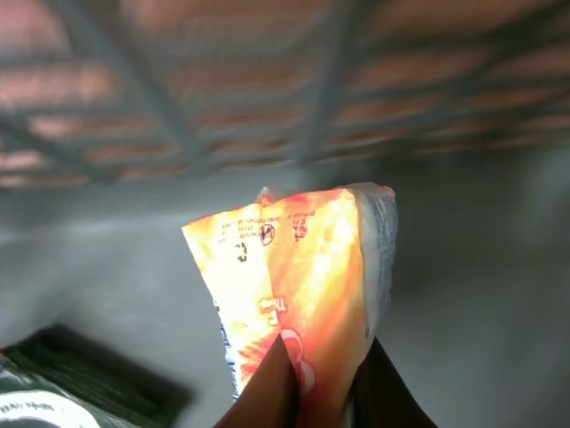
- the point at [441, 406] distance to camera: 177 millimeters
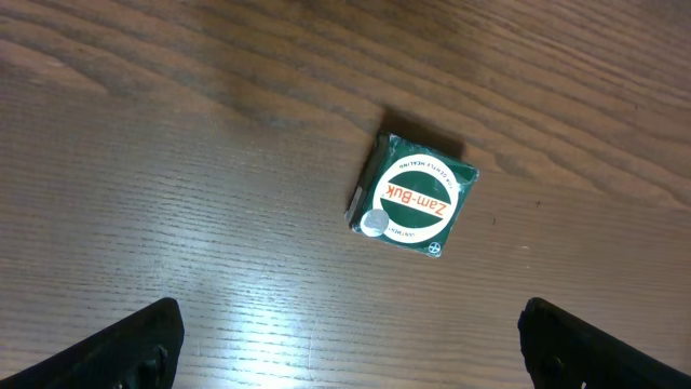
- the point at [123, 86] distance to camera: 186 millimeters
